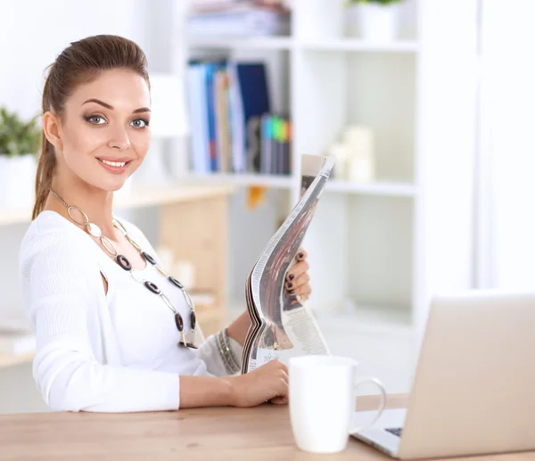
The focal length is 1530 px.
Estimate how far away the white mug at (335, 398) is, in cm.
178.7
